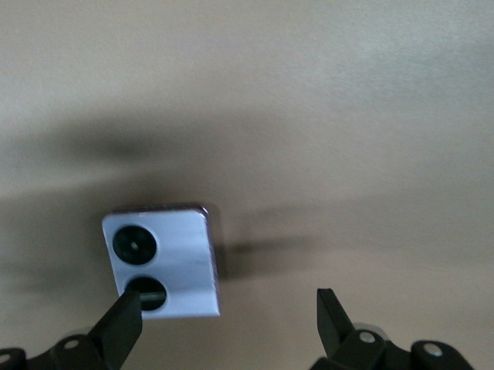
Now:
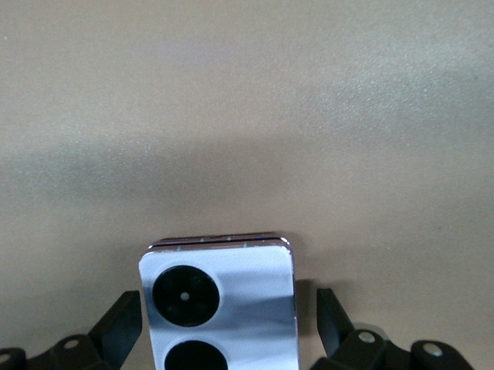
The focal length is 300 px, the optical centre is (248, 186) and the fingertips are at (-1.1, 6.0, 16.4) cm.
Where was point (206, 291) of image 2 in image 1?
[148, 242]
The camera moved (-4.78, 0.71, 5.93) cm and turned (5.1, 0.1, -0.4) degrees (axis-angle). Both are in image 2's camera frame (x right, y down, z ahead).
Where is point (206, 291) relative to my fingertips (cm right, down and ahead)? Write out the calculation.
Same point in image 1: (148, 242)
Lens distortion: small
Corrected for the turn = (148, 242) rotated by (-5.1, -0.1, 0.4) degrees = (145, 269)
Parallax in x = 145 - 206 = -61 px
Pixels from centre = 145 - 248 = -103 px
Depth = (focal length · move right - pixels from centre · move ahead) / parallax = (300 · (-4.78) - (-103) · 5.93) / (-61) = (-1434 - (-610.79)) / (-61) = -823.21 / (-61) = 13.5 cm
Right of the camera = (x - centre x) · depth / focal length = (206 - 248) · 13.5 / 300 = -1.9 cm
Down from the camera = (y - centre y) · depth / focal length = (291 - 186) · 13.5 / 300 = 4.7 cm
Offset = (right, down, depth) - fingertips = (-1.9, 4.7, 13.5) - (-1.1, 6.0, 16.4) = (-0.8, -1.3, -2.9) cm
Between the fingers? maybe
